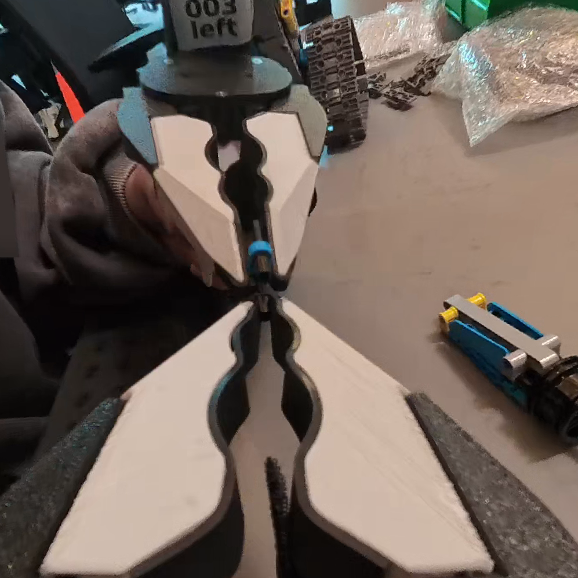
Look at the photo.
Q1. Please tell me the depth of the spot at x=34, y=381 as seen from the camera. Answer in millimeters. Answer in JSON.
A1. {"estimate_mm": 306}

Q2. What is the depth value of the spot at x=226, y=278 (millimeters)? Answer in JSON.
A2. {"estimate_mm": 157}

Q3. From where this photo was taken, how far away is the spot at x=376, y=109 (millimeters)? Answer in JSON.
A3. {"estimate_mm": 483}

Q4. Check which of the spot at x=335, y=250 and the spot at x=452, y=428 is farther from the camera. Answer in JSON.
A4. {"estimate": "spot at x=335, y=250"}

Q5. Estimate the real-world distance between the spot at x=570, y=510 and the spot at x=34, y=381. Answer in millimeters. Answer in JSON.
A5. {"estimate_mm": 312}

Q6. Say whether the spot at x=548, y=287 sits closer to the lens than the spot at x=570, y=510 does. Answer in JSON.
A6. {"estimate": false}

Q7. distance the spot at x=335, y=250 and the spot at x=376, y=109
Answer in millimeters. Answer in JSON.
A7. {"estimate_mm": 210}

